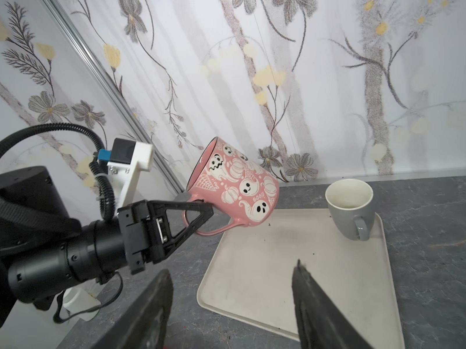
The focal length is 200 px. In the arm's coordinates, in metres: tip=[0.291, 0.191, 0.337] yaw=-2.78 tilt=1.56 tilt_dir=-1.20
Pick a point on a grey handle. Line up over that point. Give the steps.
Grey handle: pixel (360, 223)
Where the gripper would land: below the image
Error right in the image ≈ 0.138 m
Error up in the image ≈ 0.197 m
Image right, in the arm's axes = (cos(yaw), sin(yaw)) = (cos(-2.78), sin(-2.78)) = (-0.935, -0.354)
Image up, in the arm's axes = (-sin(yaw), cos(yaw)) = (0.354, -0.935)
Move = error right * image right + error up * image up = 0.138 * (-0.935, -0.354) + 0.197 * (0.354, -0.935) = (-0.059, -0.233) m
New position = tip + move = (0.291, 0.191) + (-0.059, -0.233) = (0.232, -0.042) m
Distance to move = sqrt((-0.059)^2 + (-0.233)^2) = 0.240 m
Lined up to begin with (within 0.02 m)? 0.240 >= 0.02, so no
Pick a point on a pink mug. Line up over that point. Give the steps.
Pink mug: pixel (230, 182)
Where the gripper would land: below the image
Error right in the image ≈ -0.018 m
Error up in the image ≈ 0.158 m
Image right, in the arm's axes = (cos(yaw), sin(yaw)) = (cos(-2.78), sin(-2.78)) = (-0.935, -0.354)
Image up, in the arm's axes = (-sin(yaw), cos(yaw)) = (0.354, -0.935)
Move = error right * image right + error up * image up = -0.018 * (-0.935, -0.354) + 0.158 * (0.354, -0.935) = (0.073, -0.141) m
New position = tip + move = (0.291, 0.191) + (0.073, -0.141) = (0.364, 0.050) m
Distance to move = sqrt(0.073^2 + (-0.141)^2) = 0.159 m
Lined up to begin with (within 0.02 m)? 0.159 >= 0.02, so no
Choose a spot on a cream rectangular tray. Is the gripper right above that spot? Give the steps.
Cream rectangular tray: pixel (245, 285)
Where the gripper would land: below the image
Error right in the image ≈ -0.113 m
Error up in the image ≈ 0.218 m
Image right, in the arm's axes = (cos(yaw), sin(yaw)) = (cos(-2.78), sin(-2.78)) = (-0.935, -0.354)
Image up, in the arm's axes = (-sin(yaw), cos(yaw)) = (0.354, -0.935)
Move = error right * image right + error up * image up = -0.113 * (-0.935, -0.354) + 0.218 * (0.354, -0.935) = (0.183, -0.164) m
New position = tip + move = (0.291, 0.191) + (0.183, -0.164) = (0.474, 0.027) m
Distance to move = sqrt(0.183^2 + (-0.164)^2) = 0.246 m
Lined up (within 0.02 m)? 0.246 >= 0.02, so no
